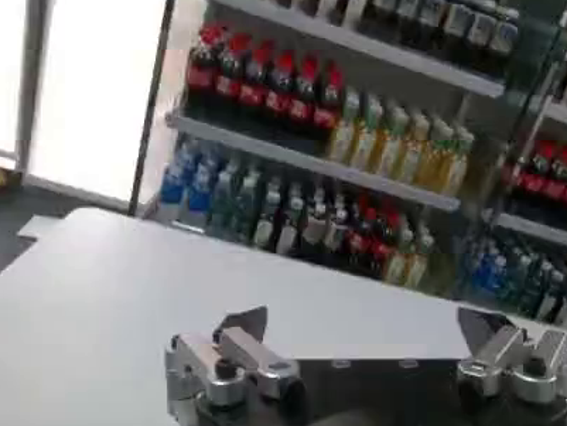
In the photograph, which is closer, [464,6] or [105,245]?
[105,245]

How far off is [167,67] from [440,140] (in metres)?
0.780

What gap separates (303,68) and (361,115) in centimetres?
22.0

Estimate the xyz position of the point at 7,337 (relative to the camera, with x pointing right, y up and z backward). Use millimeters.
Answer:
(-220, -100, -405)

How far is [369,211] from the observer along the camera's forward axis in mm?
1399

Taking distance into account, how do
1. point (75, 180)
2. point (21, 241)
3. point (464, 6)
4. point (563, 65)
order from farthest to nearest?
point (75, 180), point (21, 241), point (464, 6), point (563, 65)

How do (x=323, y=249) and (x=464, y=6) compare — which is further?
(x=323, y=249)

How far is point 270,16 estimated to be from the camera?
1.238 metres

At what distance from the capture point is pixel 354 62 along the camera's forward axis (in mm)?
1565

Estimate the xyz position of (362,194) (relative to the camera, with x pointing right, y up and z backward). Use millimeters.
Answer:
(263, 61, -1512)

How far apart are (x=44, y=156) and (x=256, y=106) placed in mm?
1170

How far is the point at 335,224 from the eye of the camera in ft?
4.610

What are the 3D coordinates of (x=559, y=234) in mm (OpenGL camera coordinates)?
(867, -67, -1372)

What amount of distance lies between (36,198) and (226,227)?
1047mm

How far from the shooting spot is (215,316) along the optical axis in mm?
494

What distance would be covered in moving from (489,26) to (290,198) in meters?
0.761

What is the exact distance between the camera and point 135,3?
1.807 meters

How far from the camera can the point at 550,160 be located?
1350 mm

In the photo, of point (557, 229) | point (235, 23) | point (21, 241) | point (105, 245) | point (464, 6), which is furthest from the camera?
point (21, 241)

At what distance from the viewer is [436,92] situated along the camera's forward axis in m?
1.603

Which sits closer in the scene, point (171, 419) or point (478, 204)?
point (171, 419)

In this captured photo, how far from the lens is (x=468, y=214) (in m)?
1.327

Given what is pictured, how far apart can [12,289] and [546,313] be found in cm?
155.9
